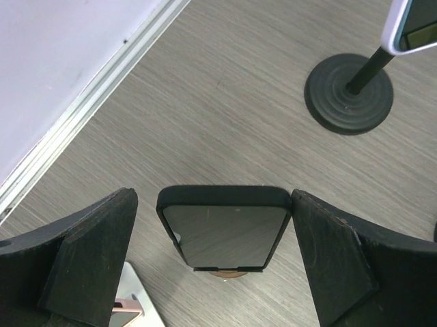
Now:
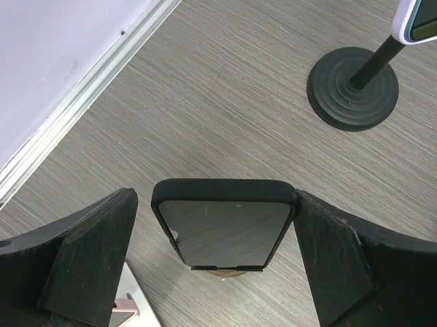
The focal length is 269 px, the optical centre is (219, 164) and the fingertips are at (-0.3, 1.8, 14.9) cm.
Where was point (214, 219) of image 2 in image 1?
[216, 222]
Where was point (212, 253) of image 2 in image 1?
[214, 255]
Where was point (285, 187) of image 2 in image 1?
[281, 192]
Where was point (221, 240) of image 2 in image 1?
[221, 242]
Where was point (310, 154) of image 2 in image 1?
[308, 157]
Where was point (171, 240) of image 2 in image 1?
[174, 243]
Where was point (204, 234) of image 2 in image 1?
[205, 237]
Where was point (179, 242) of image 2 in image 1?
[182, 244]
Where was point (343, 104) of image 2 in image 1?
[339, 109]
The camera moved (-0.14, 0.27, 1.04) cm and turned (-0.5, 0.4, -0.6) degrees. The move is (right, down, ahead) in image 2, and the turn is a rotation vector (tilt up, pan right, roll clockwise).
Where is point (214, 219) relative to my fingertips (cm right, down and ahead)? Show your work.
In image 1: (216, 222)
Lens distortion: small
Without the rotation = (216, 222) rotated by (0.5, -0.4, 0.6) degrees = (214, 220)
Parallax in y = 220 - 219 = 1 px, too small to triangulate
Estimated depth ≈ 14.6 cm
Right of the camera = (x - centre x) × depth / focal length = (214 - 219) × 14.6 / 269 = -0.3 cm
Down from the camera = (y - centre y) × depth / focal length = (219 - 164) × 14.6 / 269 = 3.0 cm
From the fingertips = (right, down, depth) - fingertips = (-0.3, 3.0, 14.6) - (-0.3, 1.8, 14.9) = (0.0, 1.2, -0.3) cm
If I closed now, would that point be between the fingertips? yes
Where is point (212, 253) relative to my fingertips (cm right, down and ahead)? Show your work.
In image 1: (214, 255)
Lens distortion: small
Without the rotation = (214, 255) rotated by (0.5, -0.4, 0.6) degrees = (211, 252)
Parallax in x = 211 - 212 = -1 px, too small to triangulate
Estimated depth ≈ 20.5 cm
Right of the camera = (x - centre x) × depth / focal length = (212 - 219) × 20.5 / 269 = -0.5 cm
Down from the camera = (y - centre y) × depth / focal length = (253 - 164) × 20.5 / 269 = 6.8 cm
From the fingertips = (right, down, depth) - fingertips = (-0.5, 6.8, 20.5) - (-0.3, 1.8, 14.9) = (-0.2, 5.0, 5.6) cm
If I closed now, would that point be between the fingertips? no
